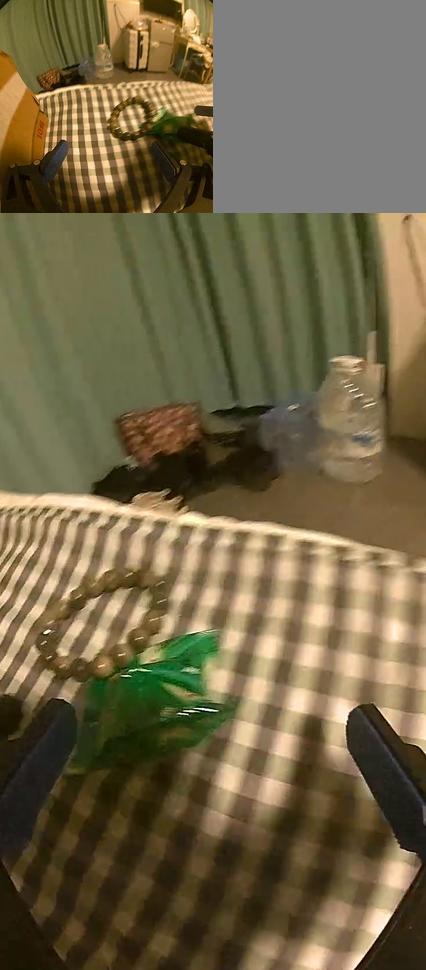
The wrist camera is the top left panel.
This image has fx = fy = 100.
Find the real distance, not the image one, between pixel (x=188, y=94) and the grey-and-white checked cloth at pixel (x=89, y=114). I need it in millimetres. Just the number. 213
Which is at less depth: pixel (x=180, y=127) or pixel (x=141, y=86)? pixel (x=180, y=127)
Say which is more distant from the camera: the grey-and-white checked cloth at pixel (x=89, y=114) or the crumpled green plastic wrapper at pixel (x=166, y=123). grey-and-white checked cloth
